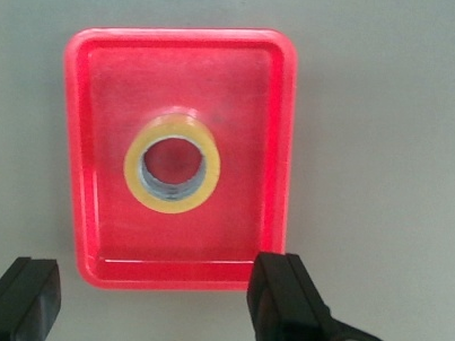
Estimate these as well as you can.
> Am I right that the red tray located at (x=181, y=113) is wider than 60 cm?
no
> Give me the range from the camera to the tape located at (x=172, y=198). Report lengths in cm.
53.2 cm
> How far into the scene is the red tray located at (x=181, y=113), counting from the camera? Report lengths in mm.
547 mm
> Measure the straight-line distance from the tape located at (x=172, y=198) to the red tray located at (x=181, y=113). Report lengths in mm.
105 mm
